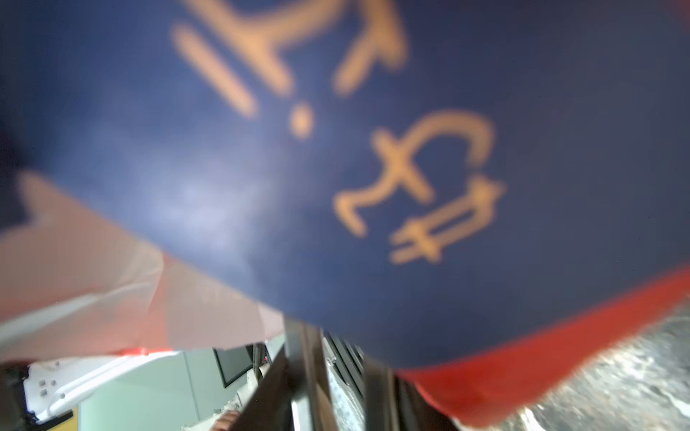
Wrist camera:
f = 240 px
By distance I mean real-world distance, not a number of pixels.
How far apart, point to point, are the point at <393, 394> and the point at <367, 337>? 0.7 inches
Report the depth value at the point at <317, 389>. 2.7 inches
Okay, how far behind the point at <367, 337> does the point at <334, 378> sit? 11.1 inches
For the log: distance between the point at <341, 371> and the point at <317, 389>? 11.5 inches
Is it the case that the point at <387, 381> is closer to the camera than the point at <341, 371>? Yep
